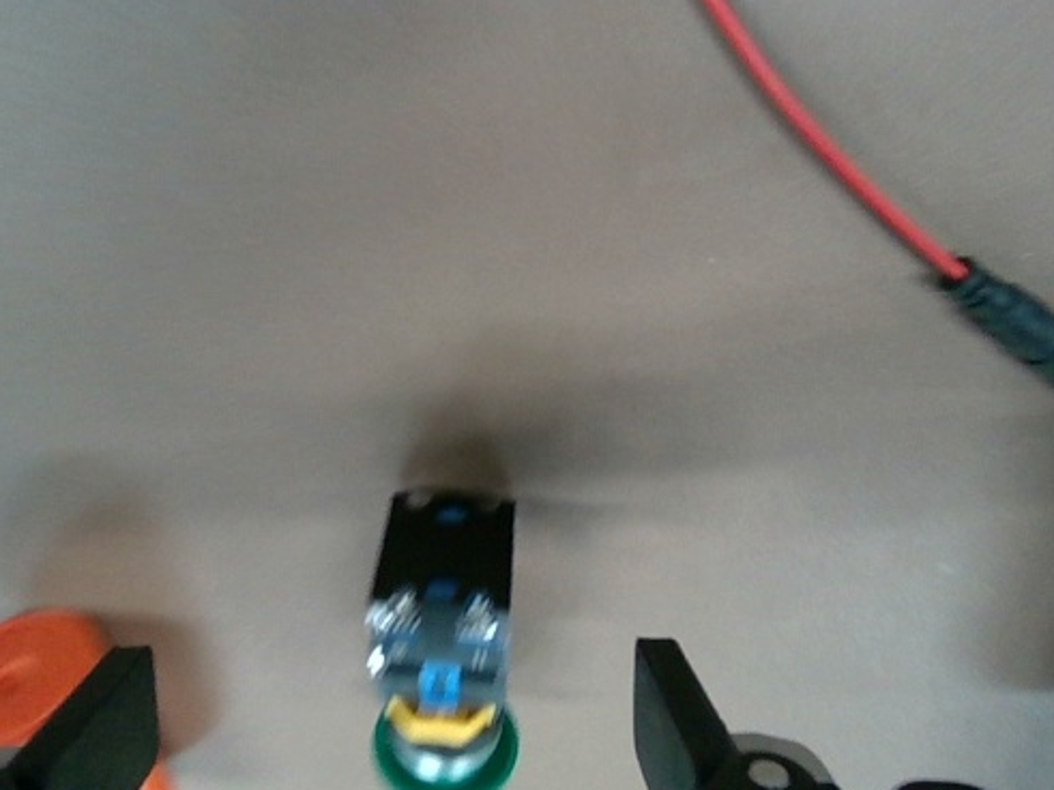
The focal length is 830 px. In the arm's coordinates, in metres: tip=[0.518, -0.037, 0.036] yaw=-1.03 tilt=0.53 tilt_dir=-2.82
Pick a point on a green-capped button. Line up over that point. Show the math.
Green-capped button: at (445, 651)
Spot straight below the gripper: (405, 626)
Error right in the image ≈ 0.009 m
Error up in the image ≈ -0.005 m
Image right, in the arm's axes = (cos(yaw), sin(yaw)) = (cos(-1.03), sin(-1.03)) = (0.515, -0.857)
Image up, in the arm's axes = (-sin(yaw), cos(yaw)) = (0.857, 0.515)
Move = error right × image right + error up × image up = 0.009 × (0.515, -0.857) + (-0.005) × (0.857, 0.515) = (0.000, -0.010) m
Goal = tip + move = (0.518, -0.037) + (0.000, -0.010) = (0.518, -0.047) m
Length of the move = √(0.000² + (-0.010)²) = 0.010 m
Lined up before the move (within 0.02 m)? 0.010 < 0.02, so yes
